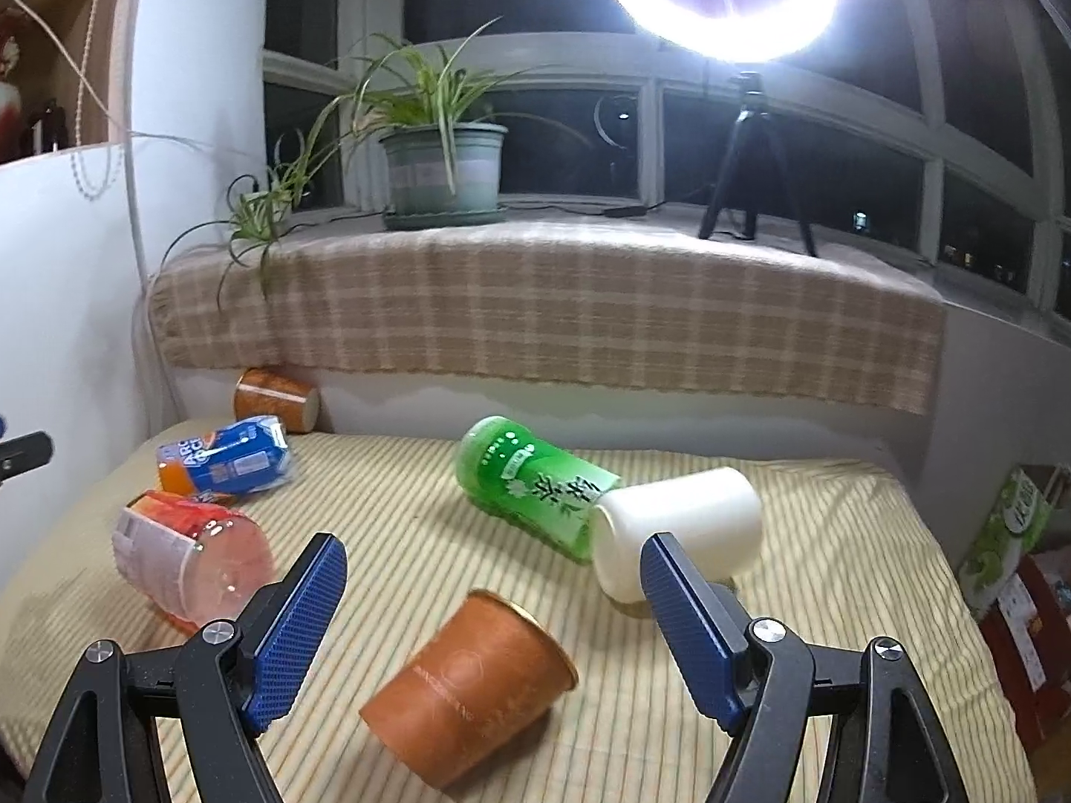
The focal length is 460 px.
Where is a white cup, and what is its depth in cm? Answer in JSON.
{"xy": [711, 511], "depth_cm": 24.0}
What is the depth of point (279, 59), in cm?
59.8
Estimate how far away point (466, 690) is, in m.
0.16
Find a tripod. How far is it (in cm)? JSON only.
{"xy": [752, 119], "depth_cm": 33.1}
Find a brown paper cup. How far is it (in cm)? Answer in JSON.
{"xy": [492, 671], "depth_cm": 16.8}
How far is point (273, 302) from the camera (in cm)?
43.4
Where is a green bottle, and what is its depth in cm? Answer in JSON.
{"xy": [525, 480], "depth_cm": 30.6}
